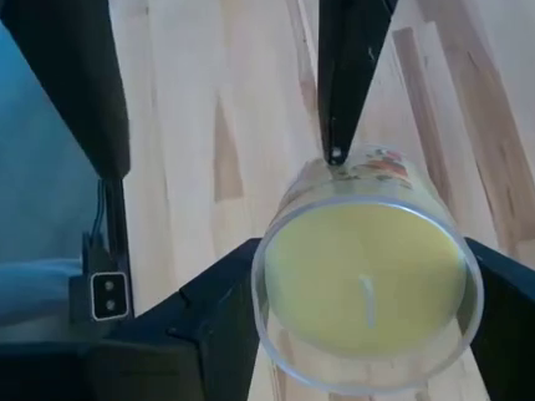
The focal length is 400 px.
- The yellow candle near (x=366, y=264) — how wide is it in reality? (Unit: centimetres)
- 4.5cm
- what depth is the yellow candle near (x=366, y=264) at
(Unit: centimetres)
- 8.9cm
